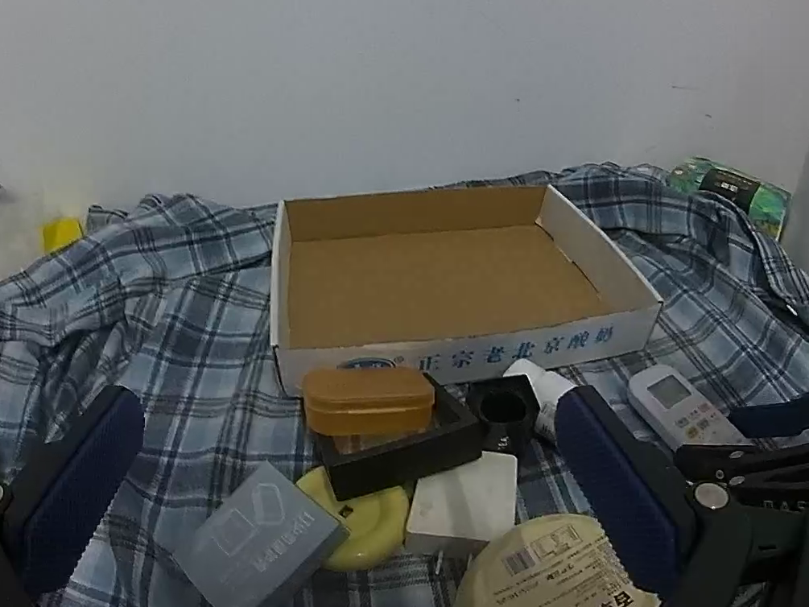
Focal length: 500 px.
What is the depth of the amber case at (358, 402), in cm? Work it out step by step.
Physical size ≈ 6.1 cm
Opposite edges: (303, 404), (436, 400)
Size in the image = √((436 - 303)² + (404 - 400)²) = 133 px
Depth = focal length · physical size / size in the image = 500 · 6.1 / 133 = 22.9 cm
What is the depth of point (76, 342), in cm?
30.0
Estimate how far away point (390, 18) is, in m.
0.430
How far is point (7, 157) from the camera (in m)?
0.416
